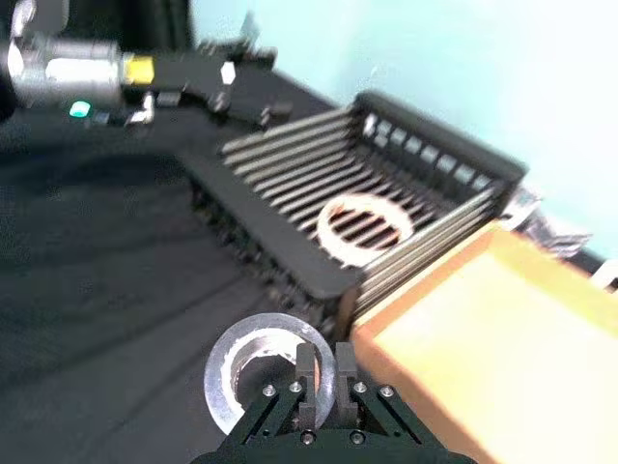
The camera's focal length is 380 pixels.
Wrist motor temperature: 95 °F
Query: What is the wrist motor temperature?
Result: The wrist motor temperature is 95 °F.
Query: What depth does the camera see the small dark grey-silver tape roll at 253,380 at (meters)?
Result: ~0.273m.
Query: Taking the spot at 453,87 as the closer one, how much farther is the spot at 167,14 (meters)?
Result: ~0.461m.
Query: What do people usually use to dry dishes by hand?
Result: A dish towel
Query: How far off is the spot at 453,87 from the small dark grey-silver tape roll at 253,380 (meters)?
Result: ~0.427m.
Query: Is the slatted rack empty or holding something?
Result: Holding a pale ring
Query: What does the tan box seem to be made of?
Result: Cardboard
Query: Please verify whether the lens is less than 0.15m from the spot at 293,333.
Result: No.
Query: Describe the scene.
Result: A gripper reaches toward a silver ring-shaped roll on a black cloth. Behind it is a black rack with metal bars holding a pale ring, next to a tan box. Another robot arm is at the upper left, and the wall behind is pale blue.
